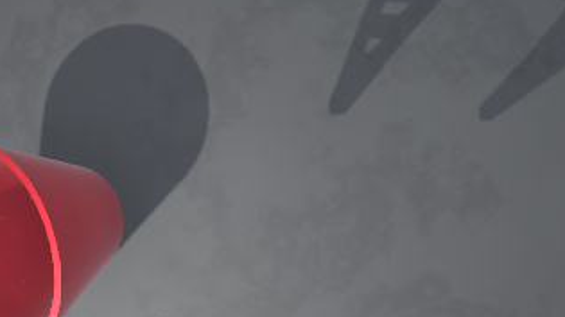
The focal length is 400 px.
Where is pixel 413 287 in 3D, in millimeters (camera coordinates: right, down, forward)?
(74, 73, 210)

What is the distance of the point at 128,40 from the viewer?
211mm

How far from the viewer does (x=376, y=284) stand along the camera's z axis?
8.29 inches

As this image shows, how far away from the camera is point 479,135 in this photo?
0.683 feet

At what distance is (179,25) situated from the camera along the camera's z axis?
0.21 metres

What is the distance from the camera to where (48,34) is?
0.21m

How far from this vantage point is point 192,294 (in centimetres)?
21.3

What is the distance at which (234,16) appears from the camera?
8.26 inches

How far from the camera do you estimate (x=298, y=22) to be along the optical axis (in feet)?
0.69

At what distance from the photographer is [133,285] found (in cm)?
21.3
